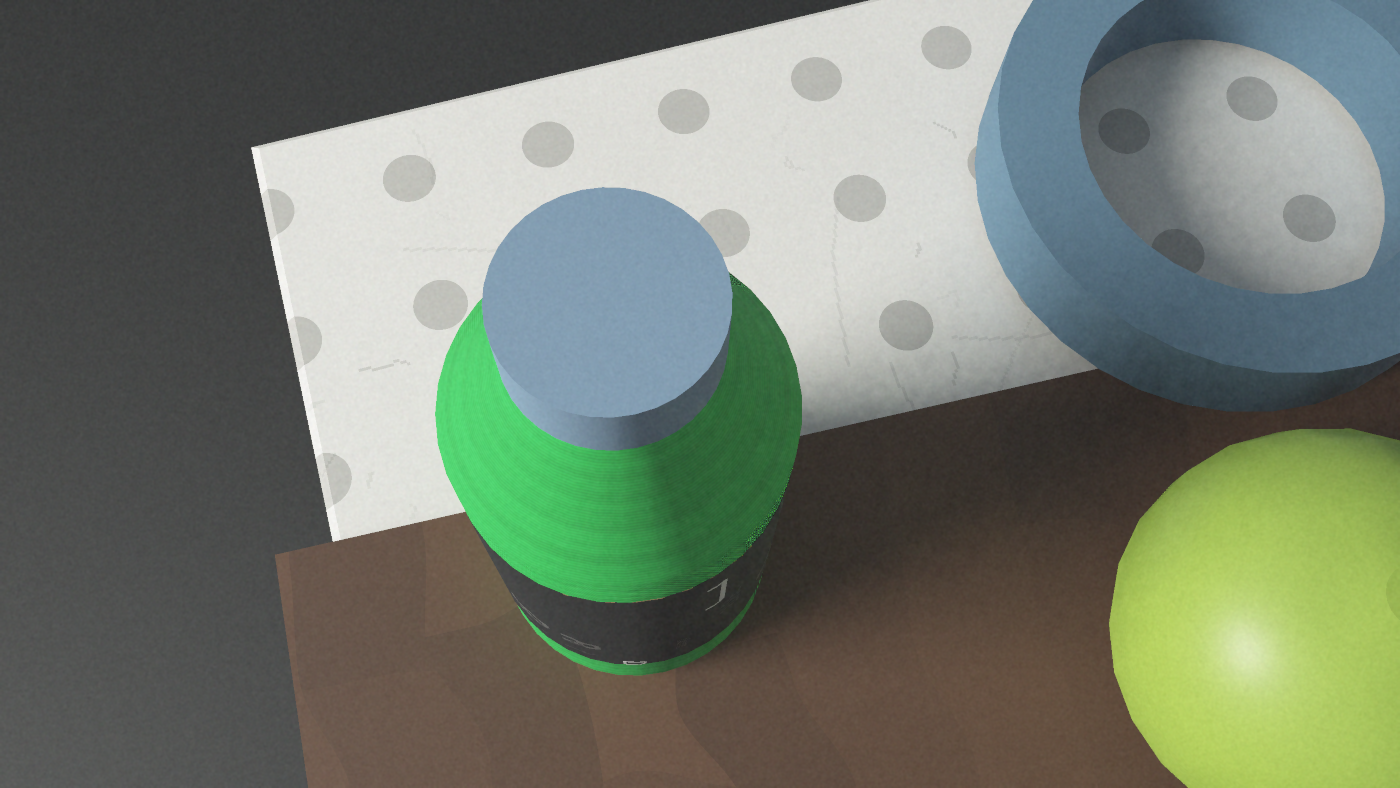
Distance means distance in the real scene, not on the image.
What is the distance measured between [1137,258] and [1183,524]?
67 mm

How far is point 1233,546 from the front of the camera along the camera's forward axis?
0.748ft

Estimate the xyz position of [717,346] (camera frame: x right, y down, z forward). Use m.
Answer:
(0.002, -0.006, 0.165)

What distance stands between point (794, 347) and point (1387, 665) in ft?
0.441

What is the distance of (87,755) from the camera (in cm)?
85.5

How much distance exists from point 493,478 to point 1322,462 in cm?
13.9

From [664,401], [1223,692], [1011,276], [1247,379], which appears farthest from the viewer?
[1011,276]

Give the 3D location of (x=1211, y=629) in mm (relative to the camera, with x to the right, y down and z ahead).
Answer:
(83, 38, 226)

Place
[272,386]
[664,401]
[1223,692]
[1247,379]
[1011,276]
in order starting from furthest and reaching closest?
1. [272,386]
2. [1011,276]
3. [1247,379]
4. [1223,692]
5. [664,401]

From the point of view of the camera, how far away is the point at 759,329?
0.198m

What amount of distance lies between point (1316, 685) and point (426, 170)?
0.691ft

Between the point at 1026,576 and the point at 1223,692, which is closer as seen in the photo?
the point at 1223,692

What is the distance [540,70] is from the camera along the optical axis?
1.022 metres

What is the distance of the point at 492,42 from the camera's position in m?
1.030

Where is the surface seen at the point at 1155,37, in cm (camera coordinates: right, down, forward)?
(10.6, -8.3, 32.5)

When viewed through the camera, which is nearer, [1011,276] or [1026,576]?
[1026,576]

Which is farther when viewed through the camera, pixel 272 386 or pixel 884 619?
pixel 272 386

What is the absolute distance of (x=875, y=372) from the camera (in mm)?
303

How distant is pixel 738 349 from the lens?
0.613ft

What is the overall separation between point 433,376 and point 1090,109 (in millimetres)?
163

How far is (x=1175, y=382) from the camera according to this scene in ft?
0.952

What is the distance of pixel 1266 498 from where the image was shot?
0.230 metres

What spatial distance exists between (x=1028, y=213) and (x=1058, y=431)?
0.154 feet
